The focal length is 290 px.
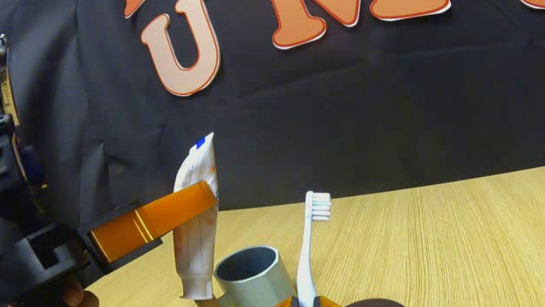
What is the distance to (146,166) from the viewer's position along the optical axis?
36.33 inches

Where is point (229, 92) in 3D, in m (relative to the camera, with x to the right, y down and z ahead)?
(-0.107, -0.173, 0.673)

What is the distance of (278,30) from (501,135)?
0.516m

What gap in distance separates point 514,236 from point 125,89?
109.1 cm

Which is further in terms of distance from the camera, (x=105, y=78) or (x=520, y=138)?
(x=105, y=78)

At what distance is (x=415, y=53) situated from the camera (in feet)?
1.427

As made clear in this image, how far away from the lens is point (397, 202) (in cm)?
51.5

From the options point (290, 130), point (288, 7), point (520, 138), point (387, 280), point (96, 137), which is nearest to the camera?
point (387, 280)

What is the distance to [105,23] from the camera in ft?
2.587

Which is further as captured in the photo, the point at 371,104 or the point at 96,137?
the point at 96,137

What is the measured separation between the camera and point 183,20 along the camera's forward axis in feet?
2.143

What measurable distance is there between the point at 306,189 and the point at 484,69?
0.512 metres

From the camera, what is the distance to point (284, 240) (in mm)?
528

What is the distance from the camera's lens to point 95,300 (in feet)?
0.485

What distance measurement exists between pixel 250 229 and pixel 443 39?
618 millimetres

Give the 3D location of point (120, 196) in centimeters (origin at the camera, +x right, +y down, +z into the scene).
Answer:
(-58.2, 16.8, 93.8)

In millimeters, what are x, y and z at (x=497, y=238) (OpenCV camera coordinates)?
(300, 122, 267)

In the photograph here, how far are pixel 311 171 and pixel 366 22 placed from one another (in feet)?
1.306

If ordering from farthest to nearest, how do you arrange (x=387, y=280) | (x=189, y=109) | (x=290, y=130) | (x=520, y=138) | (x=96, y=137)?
1. (x=96, y=137)
2. (x=189, y=109)
3. (x=290, y=130)
4. (x=520, y=138)
5. (x=387, y=280)

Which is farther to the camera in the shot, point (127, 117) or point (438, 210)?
point (127, 117)

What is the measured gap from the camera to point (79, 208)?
71.7cm

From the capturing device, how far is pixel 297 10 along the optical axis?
50.5cm

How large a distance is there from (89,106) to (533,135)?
1357 millimetres
